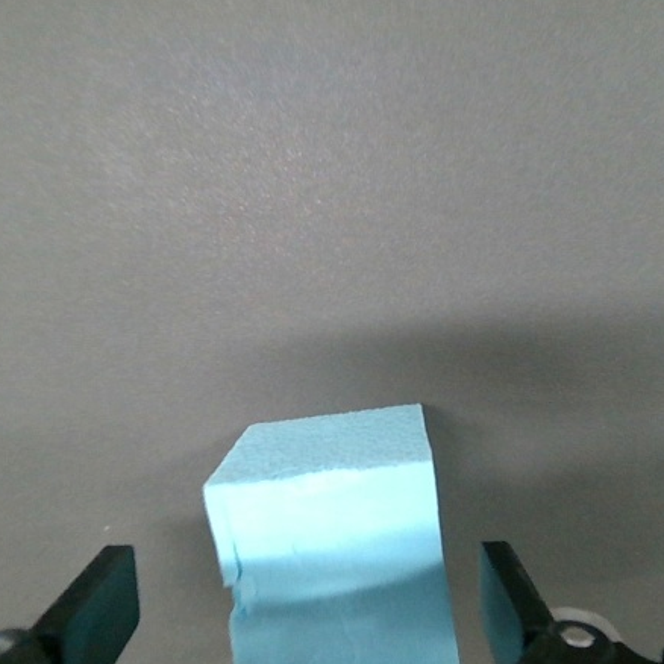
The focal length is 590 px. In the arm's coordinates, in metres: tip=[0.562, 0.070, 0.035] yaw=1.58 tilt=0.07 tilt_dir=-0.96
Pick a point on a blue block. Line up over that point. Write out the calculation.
Blue block: at (335, 573)
Going straight down, the gripper lands at: (310, 581)
Error right in the image ≈ 0.010 m
Error up in the image ≈ 0.014 m
Image right, in the arm's axes = (cos(yaw), sin(yaw)) = (cos(1.58), sin(1.58)) = (-0.009, 1.000)
Image up, in the arm's axes = (-sin(yaw), cos(yaw)) = (-1.000, -0.009)
Move = error right × image right + error up × image up = 0.010 × (-0.009, 1.000) + 0.014 × (-1.000, -0.009) = (-0.014, 0.010) m
Goal = tip + move = (0.562, 0.070) + (-0.014, 0.010) = (0.548, 0.080) m
Distance to move = √((-0.014)² + 0.010²) = 0.017 m
Lined up before the move (within 0.02 m)? 0.017 < 0.02, so yes
